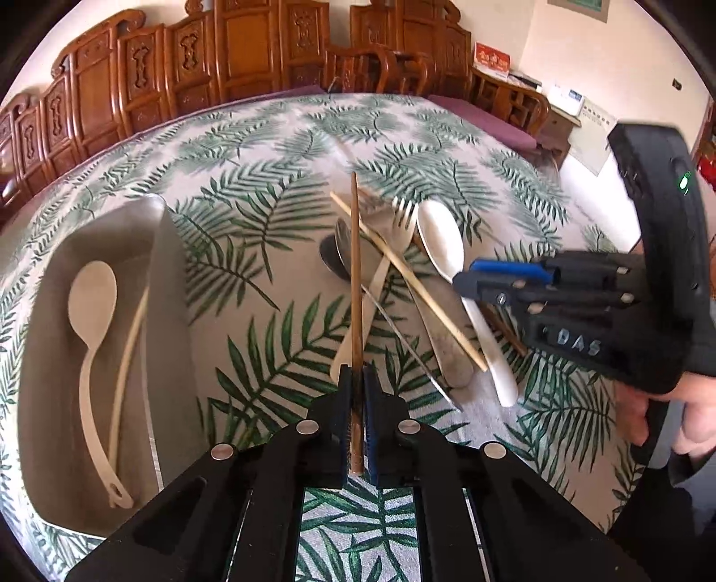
Based on this photo, what's the distance between point (560, 472) and point (300, 467), in centimetres? Round it.
=> 17 centimeters
Based on this photo, what's the distance between point (350, 351) and point (160, 400), in centimetres? Round it.
=> 10 centimeters
Based on this photo, what's the distance between point (232, 144) and point (533, 343), in centimetres? Round it.
=> 39 centimeters
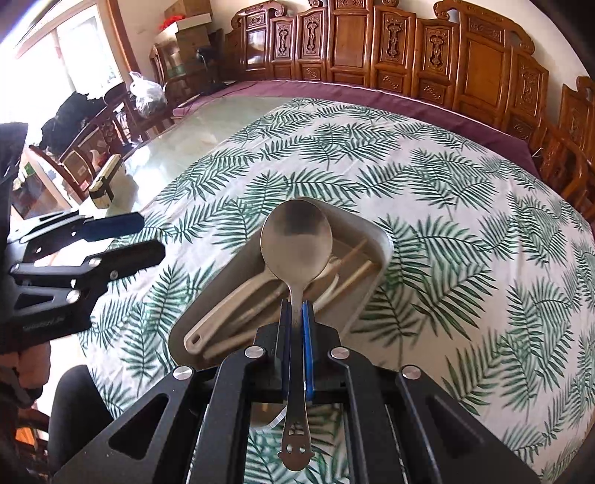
Based on this photo, what's the distance between point (126, 180) and point (187, 205), in centimetres? Round it.
=> 32 centimeters
Based on this photo, what's the distance between point (263, 249) and point (215, 209), in centimetres? Round it.
=> 23 centimeters
Based on this photo, what's the distance between point (235, 203) and point (178, 372), in centimetres? Round it.
=> 29 centimeters
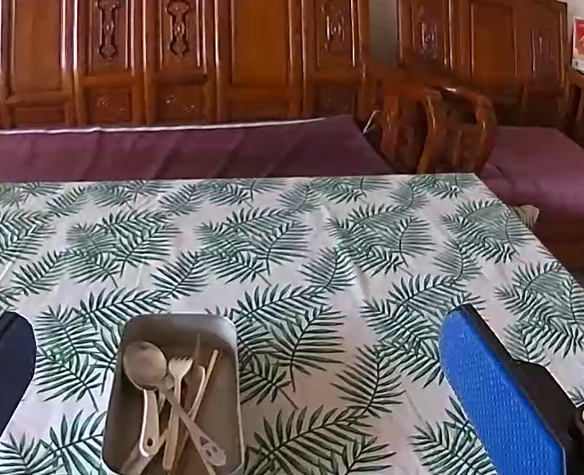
Based on this photo, what's the distance between point (265, 291) and point (478, 200), in centimetres? Round it.
=> 48 centimeters
Based on this photo, what's the distance between point (6, 293) and point (328, 7), in centimetres? Round it.
=> 124 centimeters
Based on this photo, what's the distance between point (451, 158) and point (481, 281), in centimetres? Round it.
=> 50 centimeters
